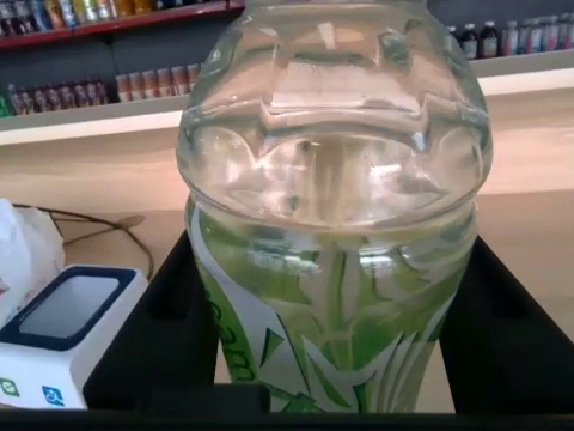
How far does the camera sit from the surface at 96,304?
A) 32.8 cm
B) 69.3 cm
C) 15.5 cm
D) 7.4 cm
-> A)
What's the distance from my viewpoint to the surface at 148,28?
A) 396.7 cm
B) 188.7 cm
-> B)
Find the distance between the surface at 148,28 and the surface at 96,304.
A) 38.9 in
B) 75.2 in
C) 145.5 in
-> B)
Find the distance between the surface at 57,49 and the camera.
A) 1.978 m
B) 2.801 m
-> A)
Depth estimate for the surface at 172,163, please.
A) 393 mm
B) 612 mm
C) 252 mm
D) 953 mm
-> B)
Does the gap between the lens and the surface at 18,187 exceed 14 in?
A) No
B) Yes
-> B)
